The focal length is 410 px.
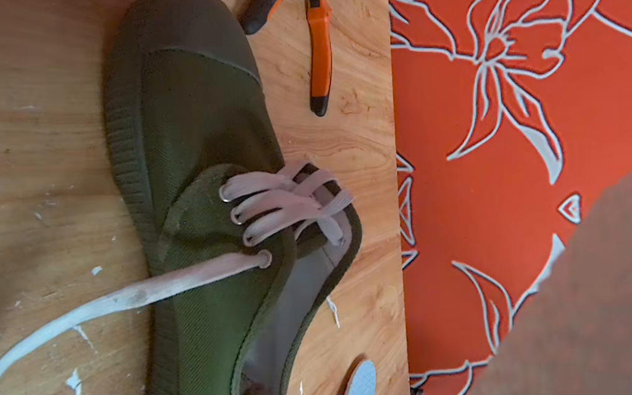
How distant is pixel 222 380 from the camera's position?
21.9 cm

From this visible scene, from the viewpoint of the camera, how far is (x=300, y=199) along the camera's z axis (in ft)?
0.716

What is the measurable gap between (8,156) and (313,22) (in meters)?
0.277

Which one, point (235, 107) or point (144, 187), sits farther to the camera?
point (235, 107)

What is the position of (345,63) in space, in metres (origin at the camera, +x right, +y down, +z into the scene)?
(0.037, -0.147, 0.477)

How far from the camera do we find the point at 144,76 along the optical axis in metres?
0.211

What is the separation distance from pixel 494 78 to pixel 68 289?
60.2 cm

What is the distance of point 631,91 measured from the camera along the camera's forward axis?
51.9 cm

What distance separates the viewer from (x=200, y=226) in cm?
20.9

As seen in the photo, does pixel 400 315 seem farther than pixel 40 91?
Yes

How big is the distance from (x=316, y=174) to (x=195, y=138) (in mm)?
67

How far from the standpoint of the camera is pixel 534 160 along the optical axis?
0.594 meters

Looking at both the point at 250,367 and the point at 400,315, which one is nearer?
the point at 250,367

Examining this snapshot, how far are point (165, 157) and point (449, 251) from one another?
0.558 m

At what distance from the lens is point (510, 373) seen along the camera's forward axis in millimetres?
79

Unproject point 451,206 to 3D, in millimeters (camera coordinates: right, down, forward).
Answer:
(229, 13, 665)

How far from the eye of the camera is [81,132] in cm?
22.0

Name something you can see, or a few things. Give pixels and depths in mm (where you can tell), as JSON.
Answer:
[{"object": "lace", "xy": [109, 303]}, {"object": "shoe", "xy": [198, 142], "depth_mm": 216}]
